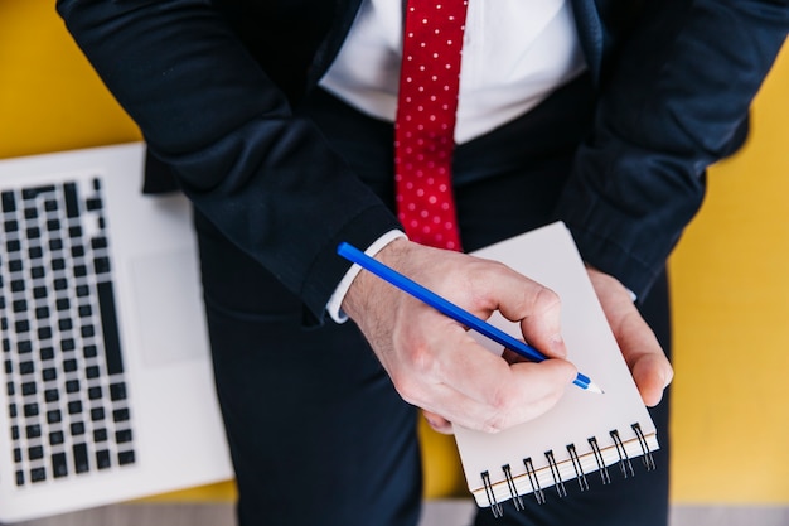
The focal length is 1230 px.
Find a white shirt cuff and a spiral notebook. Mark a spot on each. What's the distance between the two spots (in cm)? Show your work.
White shirt cuff: pixel (353, 274), depth ≈ 75.0 cm
Spiral notebook: pixel (579, 409), depth ≈ 70.2 cm
Gap across the image ≈ 15.2 cm
Depth gap = 75.0 − 70.2 = 4.8 cm
Distance = √(gap across the image² + depth gap²) = √(15.2² + 4.8²) = 15.9 cm
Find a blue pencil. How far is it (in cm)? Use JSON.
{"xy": [453, 310], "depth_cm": 66.5}
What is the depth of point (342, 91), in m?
0.875
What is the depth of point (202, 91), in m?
0.779
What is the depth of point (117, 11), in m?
0.767
